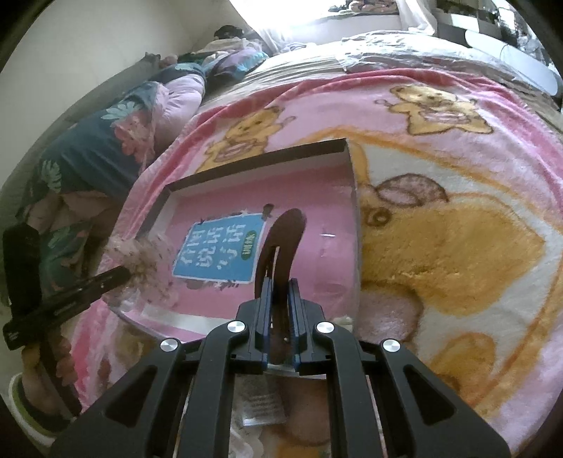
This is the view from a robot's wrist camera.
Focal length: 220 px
The camera sees the spot at <265, 113> at a depth of four hundred twenty-two millimetres.
The scene depth at the spot at <331, 113> is three hundred thirty-two millimetres.
Measured from the camera, the spot at <419, 151> is two hundred twelve millimetres away.
The spot at <421, 193> has a depth from the camera of one hundred eighty-two millimetres.
Between the spot at <297, 66> and the spot at <355, 332>, the one lying at greater depth is the spot at <297, 66>.
The spot at <249, 361> appears at a camera distance of sixty-three millimetres.
The actual distance between the spot at <331, 113> and the spot at <265, 113> is close to one hundred sixty millimetres.
The distance of the spot at <249, 361> from the spot at <421, 193> is about two hundred eleven millimetres.
